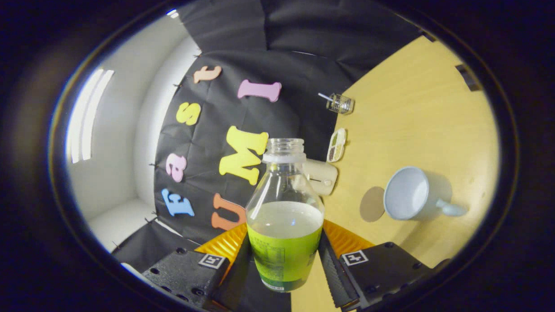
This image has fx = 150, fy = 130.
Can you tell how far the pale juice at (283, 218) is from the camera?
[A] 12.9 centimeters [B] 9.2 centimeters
[B]
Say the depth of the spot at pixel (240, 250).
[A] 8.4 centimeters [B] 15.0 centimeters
[A]
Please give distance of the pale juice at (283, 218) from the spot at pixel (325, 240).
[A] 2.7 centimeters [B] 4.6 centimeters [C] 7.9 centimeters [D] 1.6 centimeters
[B]
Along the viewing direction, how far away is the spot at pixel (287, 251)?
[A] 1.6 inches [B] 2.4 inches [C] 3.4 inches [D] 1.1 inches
[C]
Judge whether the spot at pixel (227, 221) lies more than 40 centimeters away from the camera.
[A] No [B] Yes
[B]
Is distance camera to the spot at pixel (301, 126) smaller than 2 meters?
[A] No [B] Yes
[B]
